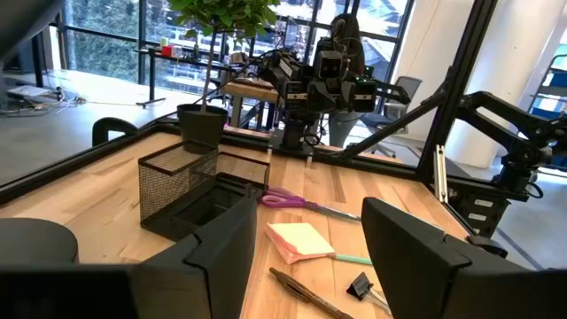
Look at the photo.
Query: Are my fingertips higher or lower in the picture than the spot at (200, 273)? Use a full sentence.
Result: In the picture, the fingertips appear higher than the spot at (200, 273).
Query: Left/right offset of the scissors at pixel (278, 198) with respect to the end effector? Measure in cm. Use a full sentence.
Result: With respect to the gripper tips, the lateral displacement of the scissors at pixel (278, 198) is 2.4 cm left.
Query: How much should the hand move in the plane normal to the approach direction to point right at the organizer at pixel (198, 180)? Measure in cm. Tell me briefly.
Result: Move the gripper 13.4 cm left and 10.5 cm down.
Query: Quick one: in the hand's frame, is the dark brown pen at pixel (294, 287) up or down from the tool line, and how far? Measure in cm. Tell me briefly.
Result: You'd move 19.2 cm down.
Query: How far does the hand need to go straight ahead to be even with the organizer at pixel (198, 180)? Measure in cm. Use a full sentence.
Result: The forward distance from the fingertips along the approach axis to the organizer at pixel (198, 180) is 27.1 cm.
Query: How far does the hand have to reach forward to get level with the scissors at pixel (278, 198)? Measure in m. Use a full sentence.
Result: For the fingertips to be even with the scissors at pixel (278, 198), the arm must advance 0.367 m.
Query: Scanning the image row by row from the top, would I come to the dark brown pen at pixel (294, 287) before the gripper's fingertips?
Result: No.
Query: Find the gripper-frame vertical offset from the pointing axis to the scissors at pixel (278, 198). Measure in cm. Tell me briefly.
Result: It's 18.3 cm down.
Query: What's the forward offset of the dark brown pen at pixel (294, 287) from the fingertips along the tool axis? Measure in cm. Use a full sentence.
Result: Counting only the direction the gripper points, the dark brown pen at pixel (294, 287) is ahead of the jaw tips by 16.3 cm.
